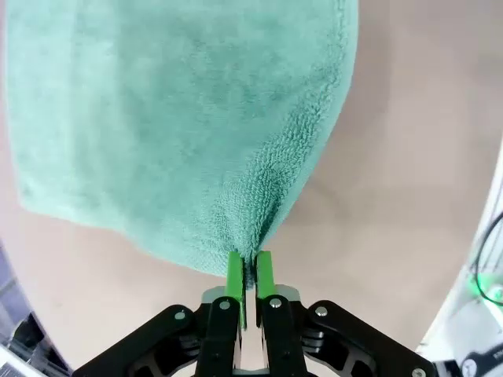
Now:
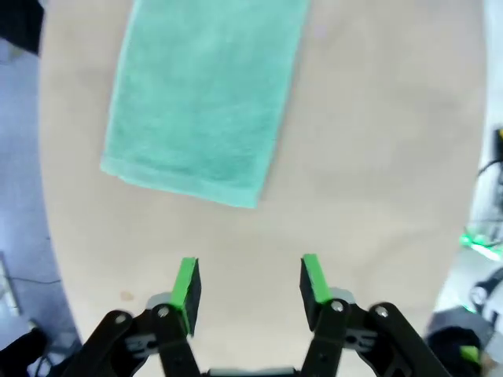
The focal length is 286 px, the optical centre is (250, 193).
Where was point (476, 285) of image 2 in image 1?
[470, 356]
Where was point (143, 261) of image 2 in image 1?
[57, 281]
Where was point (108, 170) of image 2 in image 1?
[16, 204]
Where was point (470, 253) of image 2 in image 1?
[478, 311]
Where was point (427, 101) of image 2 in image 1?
[368, 121]
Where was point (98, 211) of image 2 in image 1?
[20, 235]
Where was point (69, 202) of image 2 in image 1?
[4, 224]
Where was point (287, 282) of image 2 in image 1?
hidden
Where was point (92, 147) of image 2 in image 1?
[4, 183]
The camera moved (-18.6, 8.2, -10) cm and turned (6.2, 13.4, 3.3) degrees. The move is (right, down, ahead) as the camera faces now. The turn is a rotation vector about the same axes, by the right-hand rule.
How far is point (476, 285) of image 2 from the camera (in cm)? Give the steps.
Match in image 1: (470, 356)
Lens distortion: too large to triangulate
Depth: about 44.1 cm
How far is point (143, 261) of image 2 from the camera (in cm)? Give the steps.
Match in image 1: (57, 281)
Lens distortion: too large to triangulate
Depth: about 33.0 cm
